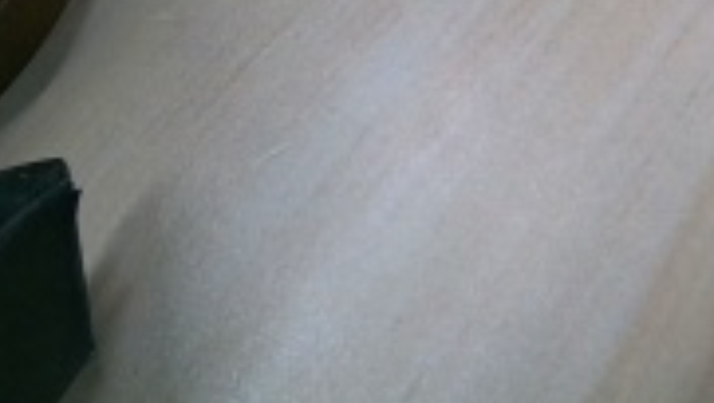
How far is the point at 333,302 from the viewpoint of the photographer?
0.098 meters

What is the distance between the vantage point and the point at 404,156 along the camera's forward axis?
105 millimetres

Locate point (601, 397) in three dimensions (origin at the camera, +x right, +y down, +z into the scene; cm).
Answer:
(2.6, 2.1, 9.2)

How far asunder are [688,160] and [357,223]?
0.135ft

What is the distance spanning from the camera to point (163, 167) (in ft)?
0.350

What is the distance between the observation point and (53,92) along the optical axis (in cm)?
11.2

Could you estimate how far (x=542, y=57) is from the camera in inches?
4.29

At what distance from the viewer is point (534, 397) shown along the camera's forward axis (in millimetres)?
93

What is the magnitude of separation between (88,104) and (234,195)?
0.078 feet

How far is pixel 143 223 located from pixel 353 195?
0.025 meters

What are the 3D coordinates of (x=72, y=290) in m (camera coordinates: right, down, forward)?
(-0.027, 0.008, 0.084)

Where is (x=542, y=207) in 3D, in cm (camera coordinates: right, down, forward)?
(2.2, 0.1, 10.1)

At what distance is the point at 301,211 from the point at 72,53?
0.039m

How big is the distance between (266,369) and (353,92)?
36 mm

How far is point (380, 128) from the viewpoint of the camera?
0.107 meters

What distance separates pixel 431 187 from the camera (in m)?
0.103

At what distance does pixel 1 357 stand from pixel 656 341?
0.066 meters

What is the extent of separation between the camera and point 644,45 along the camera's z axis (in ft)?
0.356
